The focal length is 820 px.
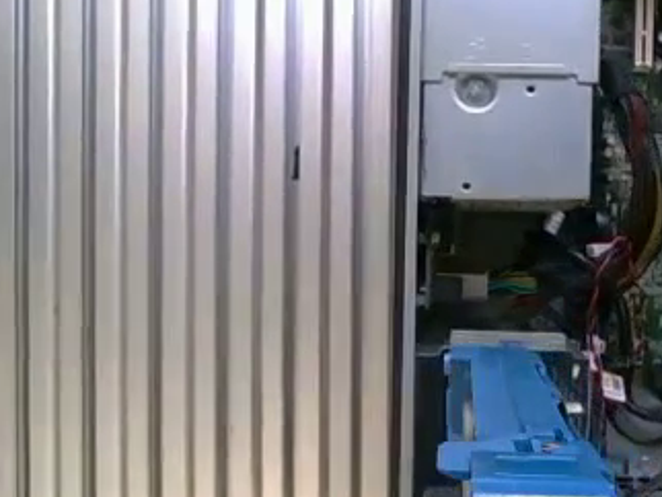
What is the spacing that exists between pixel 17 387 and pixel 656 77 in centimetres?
41.8

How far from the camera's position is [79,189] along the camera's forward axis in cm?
51.6

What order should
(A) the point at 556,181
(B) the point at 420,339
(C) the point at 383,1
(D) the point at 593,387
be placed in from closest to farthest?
(A) the point at 556,181
(B) the point at 420,339
(D) the point at 593,387
(C) the point at 383,1

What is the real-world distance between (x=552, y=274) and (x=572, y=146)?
107 mm

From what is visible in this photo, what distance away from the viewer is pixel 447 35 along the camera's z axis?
304mm

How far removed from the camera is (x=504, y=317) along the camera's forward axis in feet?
1.248

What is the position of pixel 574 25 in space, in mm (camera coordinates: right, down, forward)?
(91, -83, 296)

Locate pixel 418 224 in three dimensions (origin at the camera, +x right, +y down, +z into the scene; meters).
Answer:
(0.035, -0.009, 0.321)

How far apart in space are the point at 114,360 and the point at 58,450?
6.5 cm

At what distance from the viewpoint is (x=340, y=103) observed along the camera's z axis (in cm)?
49.0

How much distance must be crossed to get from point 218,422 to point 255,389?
3.0 cm

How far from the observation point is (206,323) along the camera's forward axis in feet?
1.644

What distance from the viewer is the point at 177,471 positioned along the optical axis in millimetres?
502

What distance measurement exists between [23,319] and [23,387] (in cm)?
4.1

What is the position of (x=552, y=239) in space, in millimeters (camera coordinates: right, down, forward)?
(110, -5, 398)

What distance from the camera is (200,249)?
0.504 meters

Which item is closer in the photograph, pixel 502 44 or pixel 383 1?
pixel 502 44

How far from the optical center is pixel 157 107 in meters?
0.511

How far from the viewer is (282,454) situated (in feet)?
1.610

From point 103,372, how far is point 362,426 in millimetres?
159

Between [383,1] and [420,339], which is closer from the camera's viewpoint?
[420,339]

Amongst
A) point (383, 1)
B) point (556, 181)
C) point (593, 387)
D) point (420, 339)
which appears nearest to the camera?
point (556, 181)

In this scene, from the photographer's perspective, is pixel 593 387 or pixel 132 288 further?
pixel 132 288
